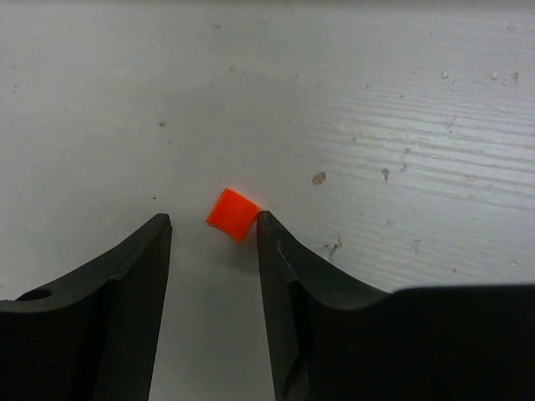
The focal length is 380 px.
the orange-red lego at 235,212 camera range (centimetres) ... 15
